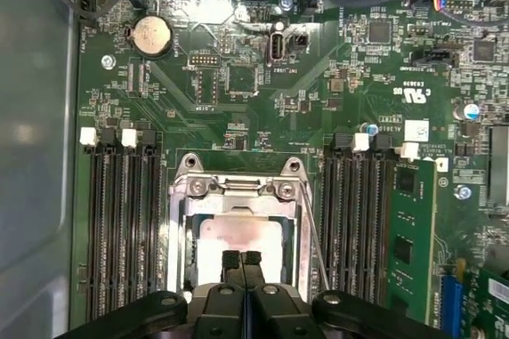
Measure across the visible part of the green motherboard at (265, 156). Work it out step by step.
Actual size ≈ 22.4 cm
Edges: (76, 155), (490, 159)
Size in the image = √((490 - 76)² + (159 - 155)²) = 414 px
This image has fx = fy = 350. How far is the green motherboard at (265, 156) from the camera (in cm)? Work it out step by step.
Depth = focal length × actual size / size in the image = 350 × 22.4 / 414 = 18.9 cm
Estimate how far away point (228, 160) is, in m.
0.190
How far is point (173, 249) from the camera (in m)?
0.188
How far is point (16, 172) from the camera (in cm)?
14.0
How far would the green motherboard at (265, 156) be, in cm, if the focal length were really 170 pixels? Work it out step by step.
Depth = focal length × actual size / size in the image = 170 × 22.4 / 414 = 9.2 cm
